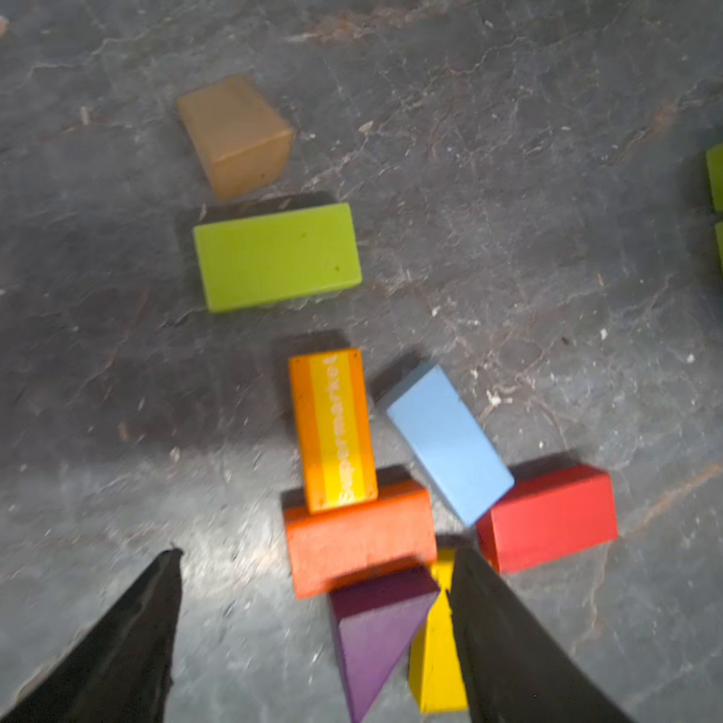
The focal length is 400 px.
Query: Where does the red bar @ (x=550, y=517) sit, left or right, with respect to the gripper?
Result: right
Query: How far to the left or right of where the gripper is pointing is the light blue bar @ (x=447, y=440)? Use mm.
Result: 55 millimetres to the right
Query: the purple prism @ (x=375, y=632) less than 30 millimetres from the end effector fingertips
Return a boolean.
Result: false
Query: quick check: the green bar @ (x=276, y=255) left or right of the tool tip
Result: left
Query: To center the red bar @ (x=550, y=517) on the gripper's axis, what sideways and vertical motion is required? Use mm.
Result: 104 millimetres to the right, then 53 millimetres down
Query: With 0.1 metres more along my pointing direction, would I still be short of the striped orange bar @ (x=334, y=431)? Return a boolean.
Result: false
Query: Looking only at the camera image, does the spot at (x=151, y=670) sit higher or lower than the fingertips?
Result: lower
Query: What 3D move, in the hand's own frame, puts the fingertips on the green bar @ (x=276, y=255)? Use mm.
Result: 14 millimetres to the left, then 49 millimetres up, then 89 millimetres forward
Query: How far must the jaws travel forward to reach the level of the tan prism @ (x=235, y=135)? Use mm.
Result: approximately 81 millimetres
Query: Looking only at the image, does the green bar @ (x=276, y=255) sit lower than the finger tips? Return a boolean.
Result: false
